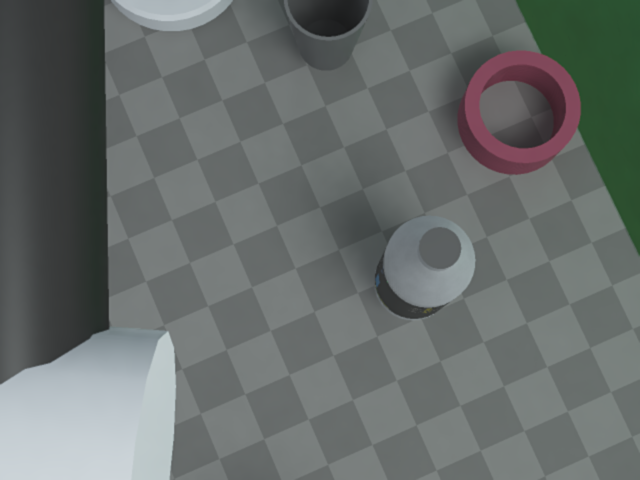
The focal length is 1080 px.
The surface at (511, 171) lies at roughly 97 centimetres from the camera.
The direct distance between the bottle at (424, 267) and the surface at (92, 435) works out to 46 centimetres.
The bottle at (424, 267) is at a depth of 78 centimetres.
From the look of it, the cup at (327, 25) is 100 centimetres from the camera.
In this photo, of the surface at (85, 97) and the surface at (393, 309), the more distant one is the surface at (393, 309).
